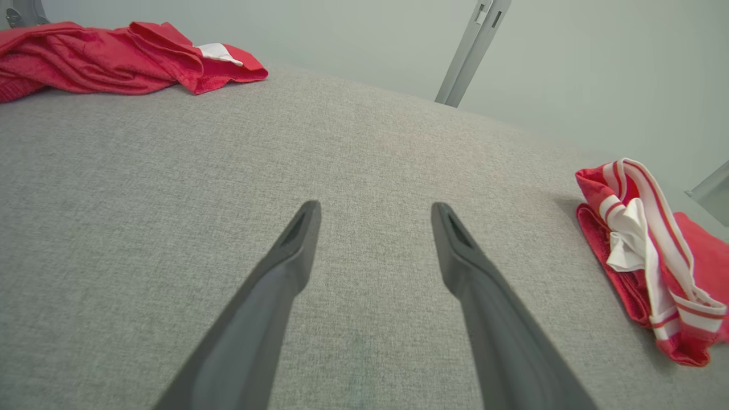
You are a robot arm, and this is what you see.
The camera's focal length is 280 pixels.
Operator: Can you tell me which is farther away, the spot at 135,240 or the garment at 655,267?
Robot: The garment at 655,267.
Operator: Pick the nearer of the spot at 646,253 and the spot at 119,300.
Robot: The spot at 119,300.
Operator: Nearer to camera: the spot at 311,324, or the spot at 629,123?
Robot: The spot at 311,324.
